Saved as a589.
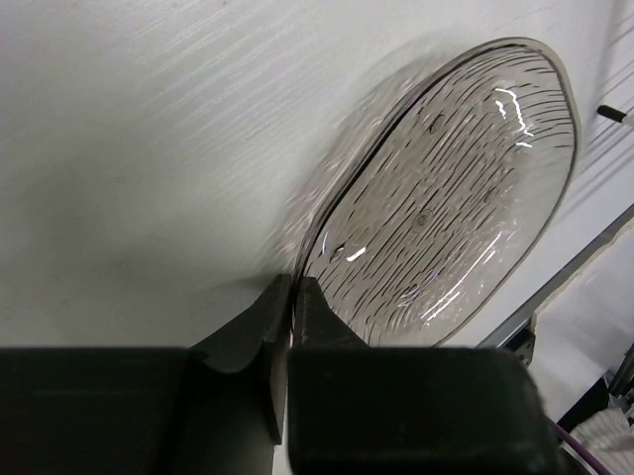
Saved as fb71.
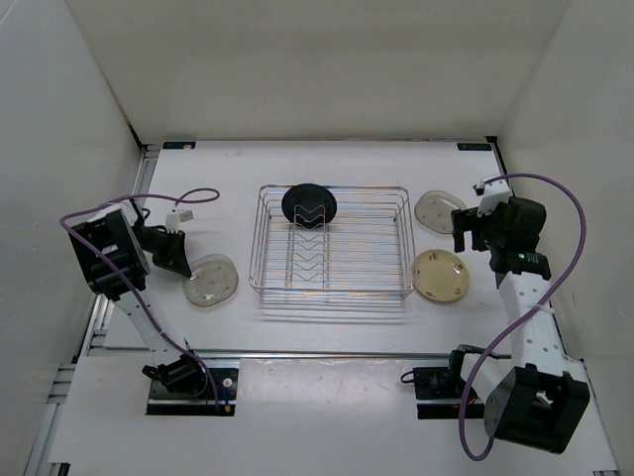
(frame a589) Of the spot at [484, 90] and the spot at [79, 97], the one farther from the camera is the spot at [484, 90].
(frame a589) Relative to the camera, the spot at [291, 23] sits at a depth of 10.4 cm.
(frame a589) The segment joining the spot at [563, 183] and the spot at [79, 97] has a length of 25.5 cm.
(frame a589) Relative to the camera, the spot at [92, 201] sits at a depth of 9.9 cm.
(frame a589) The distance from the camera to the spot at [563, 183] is 23.6 cm.
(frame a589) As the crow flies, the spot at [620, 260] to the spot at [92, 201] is 48.3 cm.
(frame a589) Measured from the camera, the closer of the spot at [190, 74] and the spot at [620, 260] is the spot at [190, 74].
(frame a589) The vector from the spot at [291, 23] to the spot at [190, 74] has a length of 3.1 cm.
